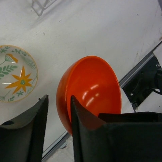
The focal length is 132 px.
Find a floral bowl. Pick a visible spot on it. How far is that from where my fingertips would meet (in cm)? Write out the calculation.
Where the fingertips would meet: at (57, 103), depth ≈ 14.8 cm
Floral bowl: at (6, 73), depth ≈ 31.2 cm
Forward = object depth - fingertip depth = 31.2 - 14.8 = 16.4 cm
Right of the fingertips ≈ -13.2 cm
Down from the fingertips ≈ -4.5 cm
Straight-line distance = √(forward² + right² + down²) = √(16.4² + (-13.2)² + (-4.5)²) = 21.5 cm
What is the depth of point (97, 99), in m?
0.210
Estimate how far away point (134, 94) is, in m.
0.489
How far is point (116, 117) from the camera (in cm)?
18.6
